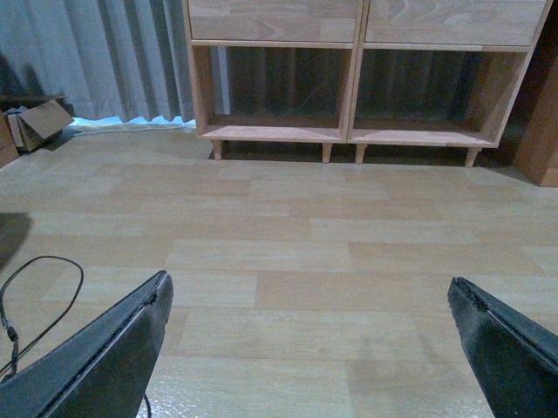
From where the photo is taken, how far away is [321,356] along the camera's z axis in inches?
26.03

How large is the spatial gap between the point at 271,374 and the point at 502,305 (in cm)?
60.9

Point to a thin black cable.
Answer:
(39, 296)

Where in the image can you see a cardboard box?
(36, 126)

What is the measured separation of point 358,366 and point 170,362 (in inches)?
13.80

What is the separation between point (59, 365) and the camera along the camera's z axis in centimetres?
6.5

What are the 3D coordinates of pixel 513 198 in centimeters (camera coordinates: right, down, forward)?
(82.2, -5.0, 120.4)

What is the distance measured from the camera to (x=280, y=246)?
95.1 cm

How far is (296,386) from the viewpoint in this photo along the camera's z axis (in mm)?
609

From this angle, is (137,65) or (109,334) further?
(137,65)

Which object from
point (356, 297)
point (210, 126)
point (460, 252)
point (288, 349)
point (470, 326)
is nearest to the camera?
point (470, 326)

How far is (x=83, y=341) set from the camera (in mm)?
71

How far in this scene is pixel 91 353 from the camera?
67mm

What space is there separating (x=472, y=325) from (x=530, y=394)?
0.063 ft

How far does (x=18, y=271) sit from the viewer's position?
841mm

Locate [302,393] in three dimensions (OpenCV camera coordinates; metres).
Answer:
(0.042, 0.312, 0.598)

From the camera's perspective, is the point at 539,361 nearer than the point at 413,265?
Yes

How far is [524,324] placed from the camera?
0.079 m

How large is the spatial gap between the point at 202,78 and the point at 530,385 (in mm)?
1464
